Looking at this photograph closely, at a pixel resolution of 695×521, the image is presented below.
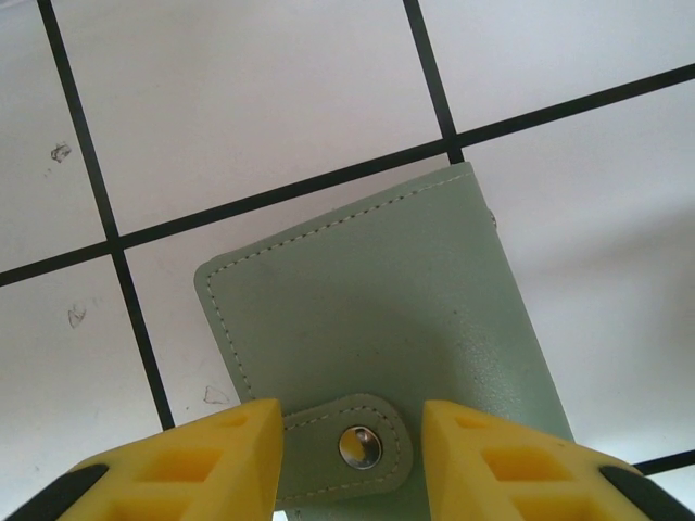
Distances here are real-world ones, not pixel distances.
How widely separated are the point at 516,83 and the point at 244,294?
9.1 centimetres

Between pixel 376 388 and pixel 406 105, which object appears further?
pixel 406 105

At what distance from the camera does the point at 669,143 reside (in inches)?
4.46

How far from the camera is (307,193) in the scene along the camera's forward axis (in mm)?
120

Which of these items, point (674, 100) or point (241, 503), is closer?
point (241, 503)

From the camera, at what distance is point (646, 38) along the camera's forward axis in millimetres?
113

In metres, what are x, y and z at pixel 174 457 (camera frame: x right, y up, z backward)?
(-0.029, -0.033, -0.071)

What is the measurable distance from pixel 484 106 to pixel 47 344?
14.3 centimetres

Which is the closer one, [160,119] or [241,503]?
[241,503]

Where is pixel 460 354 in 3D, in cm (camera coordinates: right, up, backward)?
(2.6, -2.0, -9.6)

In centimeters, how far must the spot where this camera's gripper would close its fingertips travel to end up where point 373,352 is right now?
1.5

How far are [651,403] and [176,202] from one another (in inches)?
5.62

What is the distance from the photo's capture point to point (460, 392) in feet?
0.314

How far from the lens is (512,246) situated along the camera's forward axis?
0.383 ft

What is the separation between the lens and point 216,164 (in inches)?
4.76

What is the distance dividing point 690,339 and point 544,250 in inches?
1.80

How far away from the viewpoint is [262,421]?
0.261 ft

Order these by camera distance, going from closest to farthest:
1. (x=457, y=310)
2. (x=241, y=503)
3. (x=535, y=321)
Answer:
1. (x=241, y=503)
2. (x=457, y=310)
3. (x=535, y=321)

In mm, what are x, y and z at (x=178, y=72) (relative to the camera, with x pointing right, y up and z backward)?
(-47, 54, -121)

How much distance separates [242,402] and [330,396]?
0.022 metres

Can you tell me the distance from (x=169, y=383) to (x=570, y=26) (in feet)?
0.488

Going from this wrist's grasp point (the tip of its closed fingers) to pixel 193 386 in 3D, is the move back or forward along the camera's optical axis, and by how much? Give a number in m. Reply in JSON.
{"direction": "forward", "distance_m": 0.030}

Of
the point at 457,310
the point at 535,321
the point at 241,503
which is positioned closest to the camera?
the point at 241,503

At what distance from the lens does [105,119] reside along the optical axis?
12.3 cm

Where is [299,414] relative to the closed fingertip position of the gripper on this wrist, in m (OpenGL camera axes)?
(-0.012, 0.000, -0.004)

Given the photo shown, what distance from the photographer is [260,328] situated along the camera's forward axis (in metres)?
0.100

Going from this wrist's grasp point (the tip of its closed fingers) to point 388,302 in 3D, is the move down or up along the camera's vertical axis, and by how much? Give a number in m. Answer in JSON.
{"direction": "up", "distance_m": 0.025}
